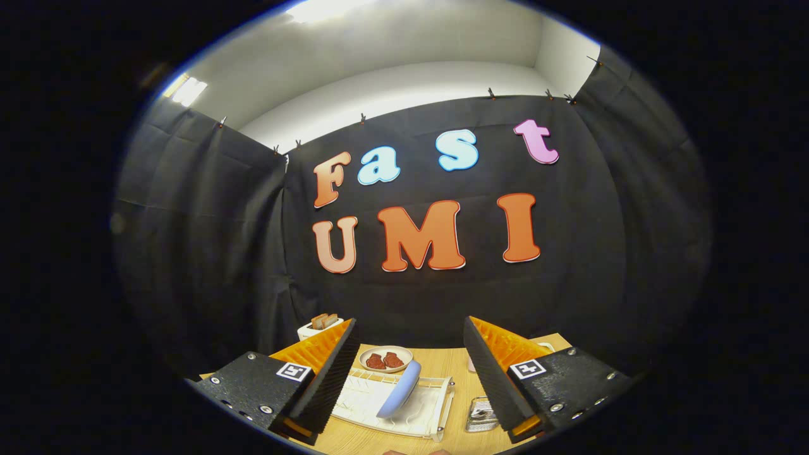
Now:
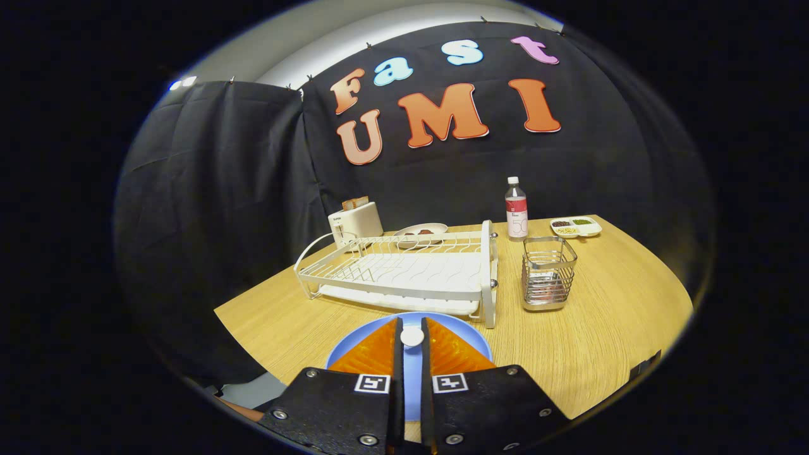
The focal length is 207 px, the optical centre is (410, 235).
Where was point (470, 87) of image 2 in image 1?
[455, 206]
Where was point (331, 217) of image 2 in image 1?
[299, 333]
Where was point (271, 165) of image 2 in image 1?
[244, 247]
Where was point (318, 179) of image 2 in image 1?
[288, 271]
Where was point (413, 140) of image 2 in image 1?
[387, 263]
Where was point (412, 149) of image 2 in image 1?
[385, 272]
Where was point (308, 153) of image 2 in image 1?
[283, 240]
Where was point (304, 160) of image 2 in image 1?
[278, 248]
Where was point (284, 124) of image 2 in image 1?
[263, 198]
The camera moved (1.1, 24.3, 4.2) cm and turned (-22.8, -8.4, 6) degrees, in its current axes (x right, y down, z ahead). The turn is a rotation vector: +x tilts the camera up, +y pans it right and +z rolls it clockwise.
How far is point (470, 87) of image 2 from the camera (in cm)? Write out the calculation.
In image 1: (455, 206)
Lens distortion: too large to triangulate
Depth by eye ≈ 58.7 cm
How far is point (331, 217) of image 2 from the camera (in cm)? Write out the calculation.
In image 1: (299, 333)
Lens distortion: too large to triangulate
Depth by eye ≈ 66.1 cm
